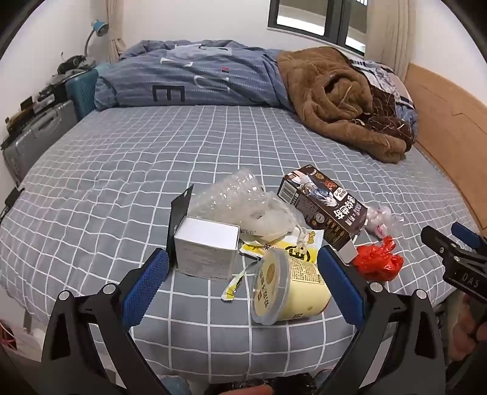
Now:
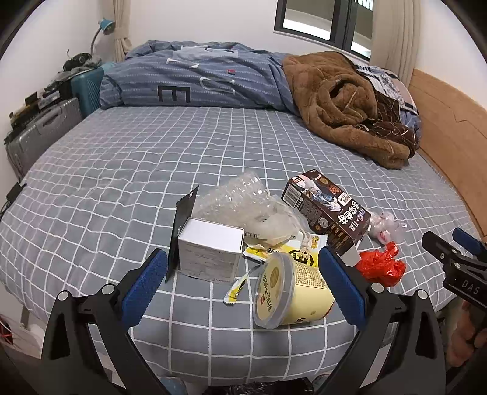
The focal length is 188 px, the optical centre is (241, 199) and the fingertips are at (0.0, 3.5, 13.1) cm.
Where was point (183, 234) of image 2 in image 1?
[179, 233]
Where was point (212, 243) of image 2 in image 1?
[208, 241]
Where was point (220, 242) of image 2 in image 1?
[216, 240]
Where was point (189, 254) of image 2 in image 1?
[186, 253]
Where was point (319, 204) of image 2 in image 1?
[314, 199]
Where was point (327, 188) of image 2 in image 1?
[323, 183]
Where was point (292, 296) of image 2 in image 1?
[289, 292]
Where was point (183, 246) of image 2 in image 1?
[180, 245]
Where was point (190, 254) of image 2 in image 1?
[187, 253]
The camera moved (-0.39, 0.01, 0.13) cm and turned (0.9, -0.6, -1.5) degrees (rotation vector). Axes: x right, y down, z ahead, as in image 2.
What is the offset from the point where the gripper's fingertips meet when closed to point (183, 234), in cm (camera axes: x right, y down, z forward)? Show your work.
In image 1: (179, 233)
Lens distortion: small
Without the rotation = (179, 233) rotated by (-0.9, 0.6, 1.5) degrees = (180, 234)
Shift in x = 180 - 183 = -3 px, too small to triangulate
Estimated depth ≈ 19.7 cm
Right of the camera ≈ -6.4 cm
Down from the camera ≈ 3.9 cm
Offset = (right, down, depth) - fingertips = (-6.4, 3.9, 19.7) - (0.0, 3.5, 13.1) = (-6.4, 0.4, 6.6) cm
Would the fingertips close on that exact spot? no
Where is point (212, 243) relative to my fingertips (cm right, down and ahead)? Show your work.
In image 1: (208, 241)
Lens distortion: small
Without the rotation = (208, 241) rotated by (-0.9, 0.6, 1.5) degrees = (209, 243)
Shift in x = 209 - 212 = -3 px, too small to triangulate
Estimated depth ≈ 19.6 cm
Right of the camera ≈ -3.2 cm
Down from the camera ≈ 4.7 cm
Offset = (right, down, depth) - fingertips = (-3.2, 4.7, 19.6) - (0.0, 3.5, 13.1) = (-3.2, 1.2, 6.5) cm
Would the fingertips close on that exact spot? no
